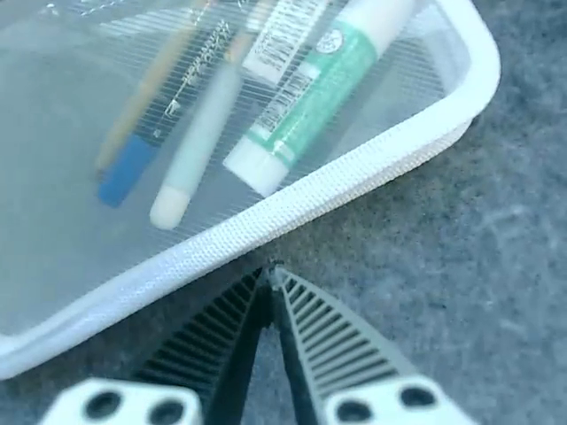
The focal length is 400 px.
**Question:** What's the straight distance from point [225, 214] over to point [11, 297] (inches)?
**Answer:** I get 3.7 inches.

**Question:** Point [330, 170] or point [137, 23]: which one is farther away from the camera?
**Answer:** Point [137, 23] is the farther one.

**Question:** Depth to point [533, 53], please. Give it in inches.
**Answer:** 5.3 inches.

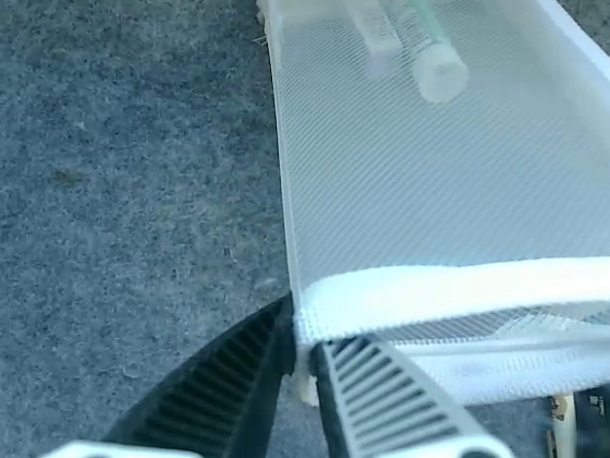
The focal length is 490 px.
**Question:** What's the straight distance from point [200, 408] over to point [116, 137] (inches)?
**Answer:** I get 8.2 inches.

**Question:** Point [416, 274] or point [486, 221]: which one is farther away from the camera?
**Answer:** Point [486, 221] is the farther one.

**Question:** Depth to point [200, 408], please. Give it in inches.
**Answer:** 3.6 inches.

